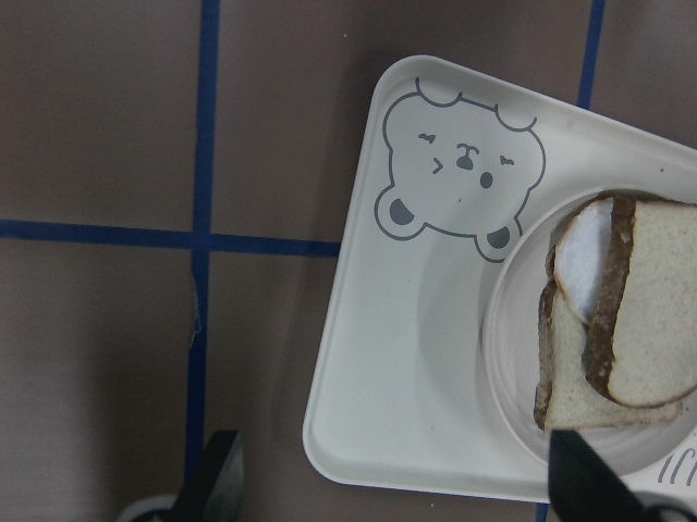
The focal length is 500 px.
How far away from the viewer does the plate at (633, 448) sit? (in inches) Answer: 14.5 inches
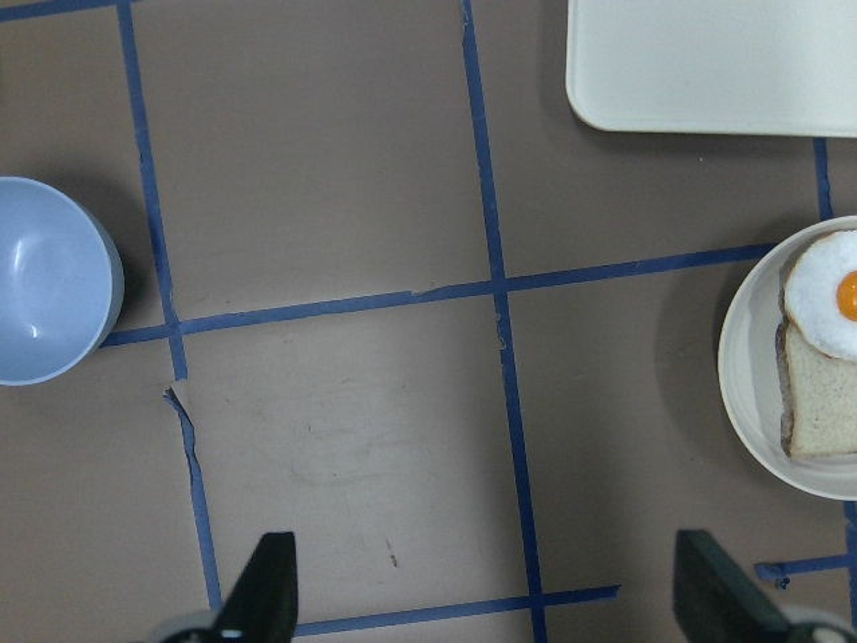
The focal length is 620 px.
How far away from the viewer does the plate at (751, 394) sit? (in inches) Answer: 17.6 inches
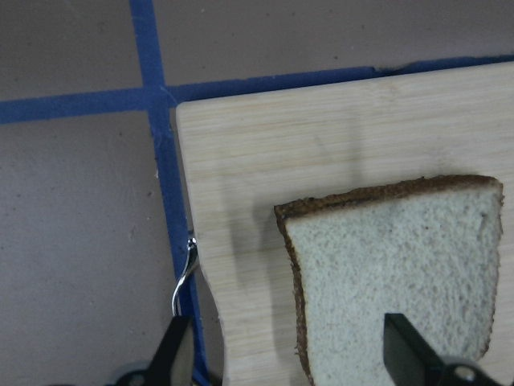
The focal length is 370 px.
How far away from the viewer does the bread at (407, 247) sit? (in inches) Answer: 6.9 inches
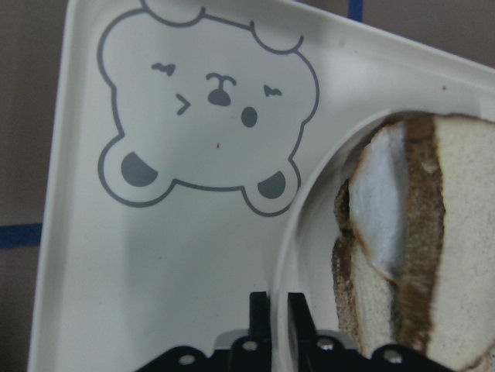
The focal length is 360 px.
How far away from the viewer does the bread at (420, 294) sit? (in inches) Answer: 6.9 inches
